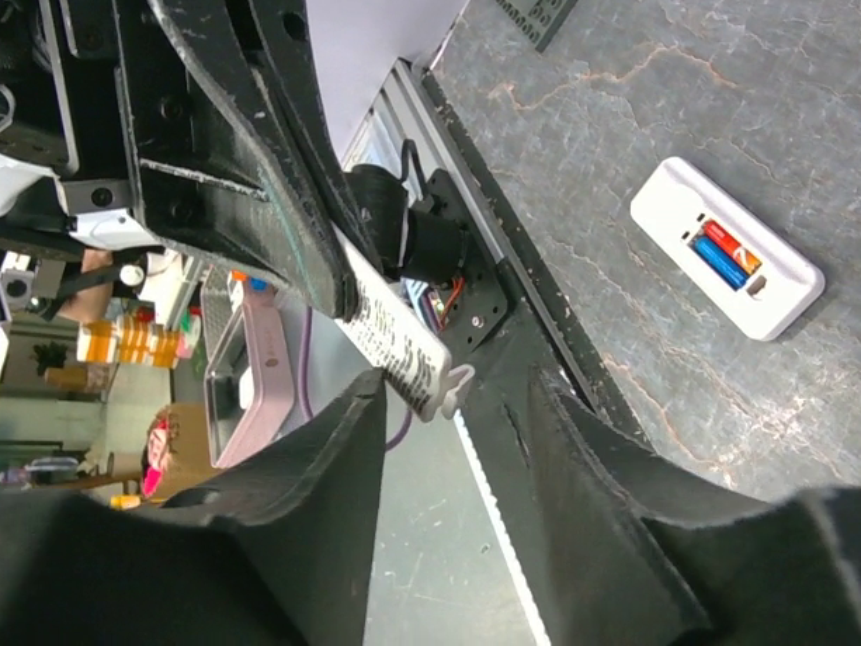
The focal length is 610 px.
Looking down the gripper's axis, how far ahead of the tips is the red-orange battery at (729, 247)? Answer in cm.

16.4 cm

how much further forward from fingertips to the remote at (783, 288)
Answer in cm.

12.7 cm

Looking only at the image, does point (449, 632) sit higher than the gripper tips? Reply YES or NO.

NO

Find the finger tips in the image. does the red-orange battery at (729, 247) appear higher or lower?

higher

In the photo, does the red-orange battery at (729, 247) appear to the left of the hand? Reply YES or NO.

NO

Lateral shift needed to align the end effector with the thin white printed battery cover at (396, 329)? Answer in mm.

14 mm to the left

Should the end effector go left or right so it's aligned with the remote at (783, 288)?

right

